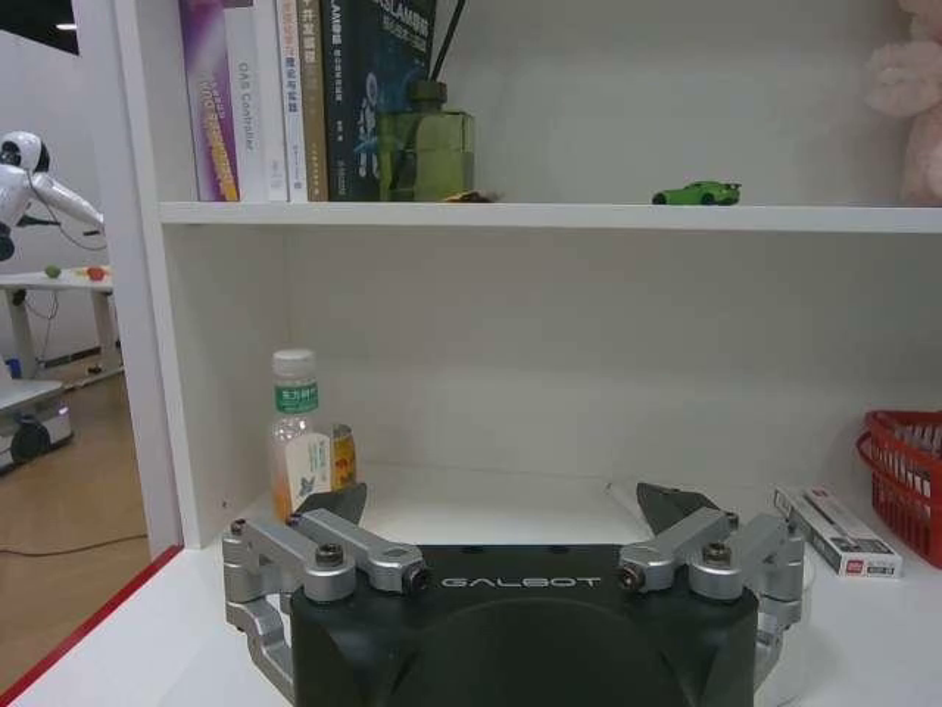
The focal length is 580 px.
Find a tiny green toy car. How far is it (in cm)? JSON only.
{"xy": [701, 192], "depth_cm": 54.0}
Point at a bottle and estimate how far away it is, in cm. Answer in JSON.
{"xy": [427, 140], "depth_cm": 56.7}
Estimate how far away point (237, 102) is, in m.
0.532
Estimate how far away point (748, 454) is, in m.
0.724
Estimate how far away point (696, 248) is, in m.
0.674
